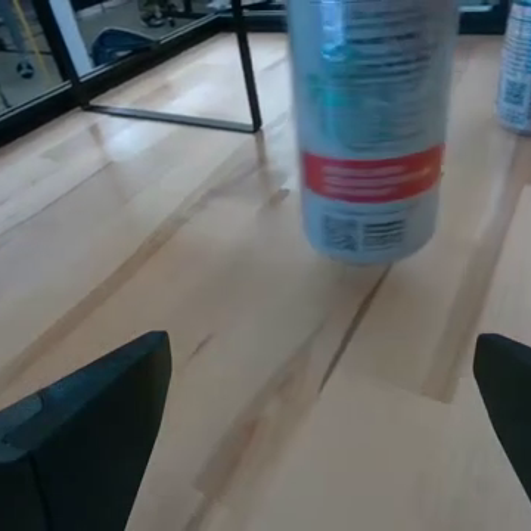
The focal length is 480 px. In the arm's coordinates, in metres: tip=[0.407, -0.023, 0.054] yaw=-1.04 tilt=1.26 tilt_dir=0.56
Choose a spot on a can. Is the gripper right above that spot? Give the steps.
Can: at (372, 133)
Spot straight below the gripper: (330, 493)
Offset right in the image ≈ 0.024 m
Offset up in the image ≈ 0.095 m
Image right, in the arm's axes = (cos(yaw), sin(yaw)) = (cos(-1.04), sin(-1.04)) = (0.506, -0.862)
Image up, in the arm's axes = (-sin(yaw), cos(yaw)) = (0.862, 0.506)
Move = offset right × image right + offset up × image up = 0.024 × (0.506, -0.862) + 0.095 × (0.862, 0.506) = (0.094, 0.027) m
Goal = tip + move = (0.407, -0.023) + (0.094, 0.027) = (0.501, 0.004) m
Length of the move = √(0.094² + 0.027²) = 0.098 m
Lined up (within 0.02 m)? 0.098 ≥ 0.02, so no
